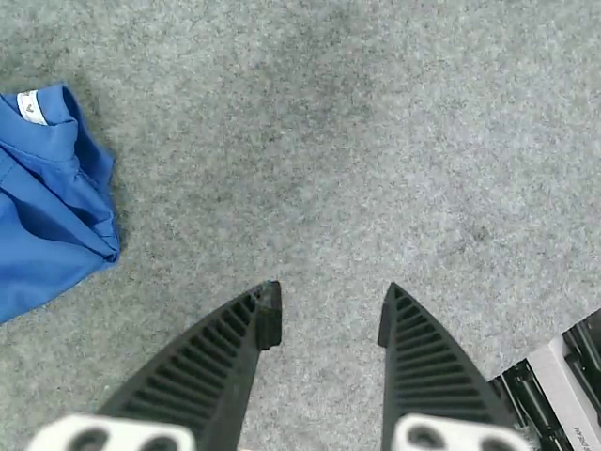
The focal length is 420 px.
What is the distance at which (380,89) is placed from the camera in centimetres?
31.5

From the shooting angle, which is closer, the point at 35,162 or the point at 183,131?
the point at 35,162

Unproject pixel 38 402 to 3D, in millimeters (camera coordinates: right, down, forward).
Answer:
(-169, 110, 263)

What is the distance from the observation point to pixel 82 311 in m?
0.270

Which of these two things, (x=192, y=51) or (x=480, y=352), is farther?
(x=480, y=352)

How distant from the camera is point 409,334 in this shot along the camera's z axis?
0.354 ft

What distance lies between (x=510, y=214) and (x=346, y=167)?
0.138m

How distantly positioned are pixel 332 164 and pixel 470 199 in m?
0.111

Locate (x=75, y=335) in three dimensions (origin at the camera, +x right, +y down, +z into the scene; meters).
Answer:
(-0.148, 0.069, 0.269)

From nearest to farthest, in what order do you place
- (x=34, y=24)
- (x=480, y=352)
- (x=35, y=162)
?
(x=35, y=162) < (x=34, y=24) < (x=480, y=352)

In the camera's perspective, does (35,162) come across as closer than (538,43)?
Yes

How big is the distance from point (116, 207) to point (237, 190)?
78 millimetres

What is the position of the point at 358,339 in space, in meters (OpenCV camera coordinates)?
(0.035, 0.082, 0.305)

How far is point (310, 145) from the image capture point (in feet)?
0.993

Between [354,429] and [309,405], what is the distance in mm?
38

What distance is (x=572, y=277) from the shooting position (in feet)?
1.123

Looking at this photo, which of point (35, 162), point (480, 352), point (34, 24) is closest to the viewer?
point (35, 162)

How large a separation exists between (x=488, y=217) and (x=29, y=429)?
1.139 ft

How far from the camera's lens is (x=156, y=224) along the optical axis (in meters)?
0.281

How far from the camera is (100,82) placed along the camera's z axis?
27.7 cm

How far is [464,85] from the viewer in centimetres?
32.9

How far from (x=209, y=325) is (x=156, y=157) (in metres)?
0.204

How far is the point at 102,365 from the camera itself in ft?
0.890
